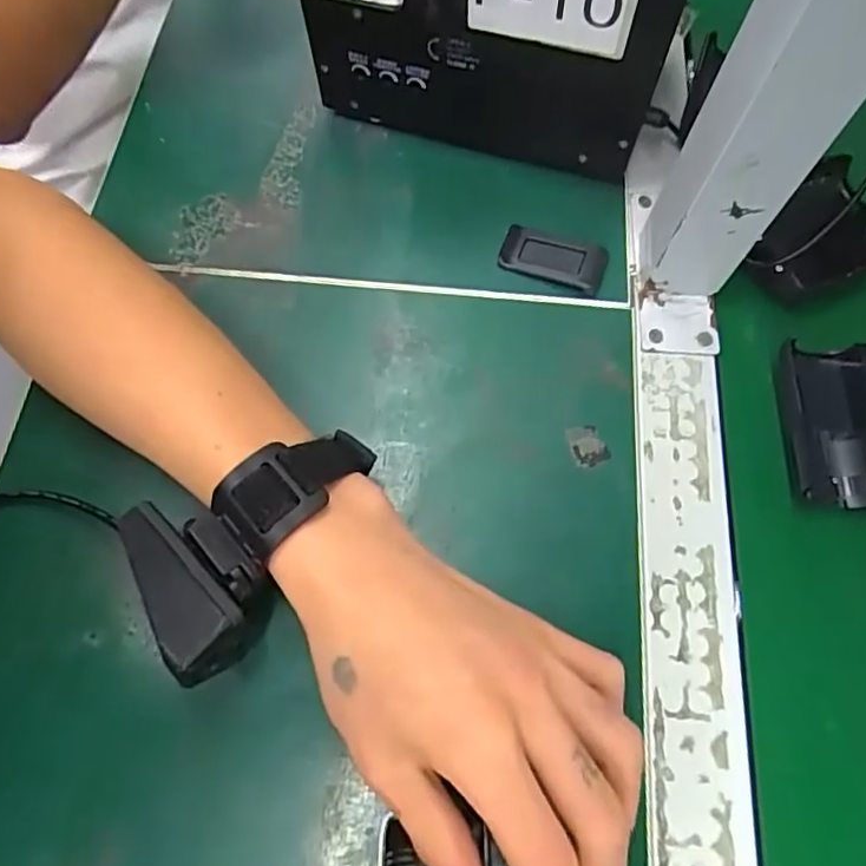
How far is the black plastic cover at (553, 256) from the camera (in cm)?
35.7
